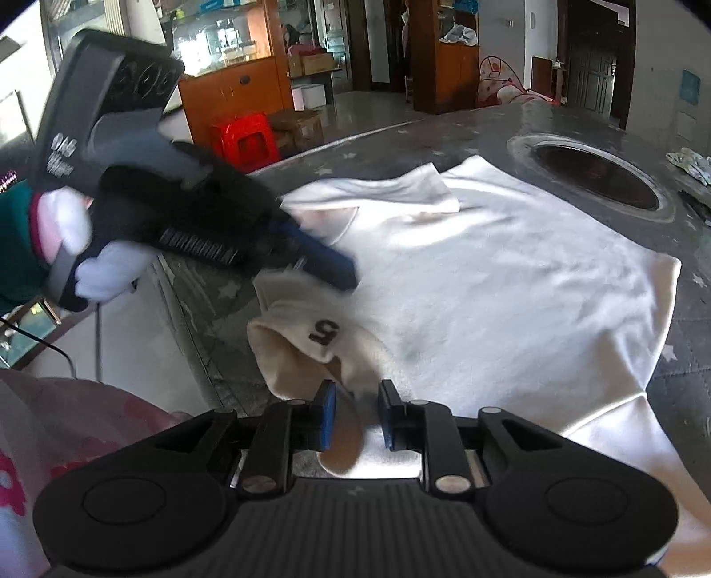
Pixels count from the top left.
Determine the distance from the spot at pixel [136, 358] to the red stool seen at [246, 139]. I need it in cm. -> ~126.1cm
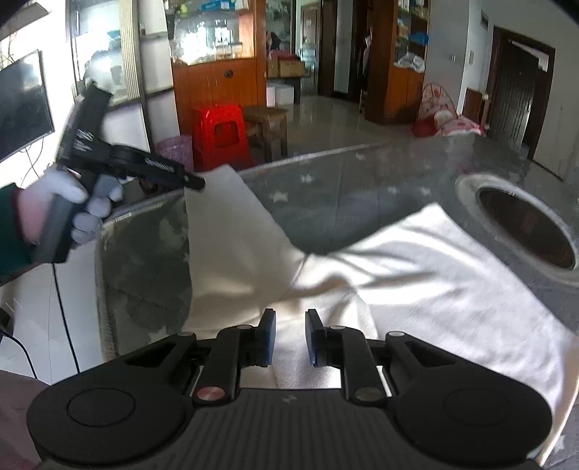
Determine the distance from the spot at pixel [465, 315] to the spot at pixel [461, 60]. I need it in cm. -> ~378.6cm
